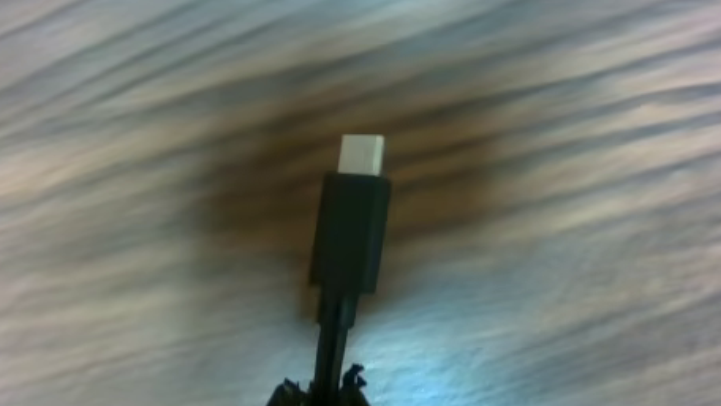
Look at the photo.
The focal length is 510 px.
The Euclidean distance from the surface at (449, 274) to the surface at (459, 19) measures 5 centimeters.
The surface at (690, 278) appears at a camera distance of 11 centimeters.
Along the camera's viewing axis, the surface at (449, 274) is 11 centimeters out.
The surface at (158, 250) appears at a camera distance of 11 centimeters.
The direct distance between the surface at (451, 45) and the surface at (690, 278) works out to 7 centimeters.
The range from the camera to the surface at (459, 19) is 10 centimeters.
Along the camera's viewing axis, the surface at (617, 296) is 11 centimeters out.
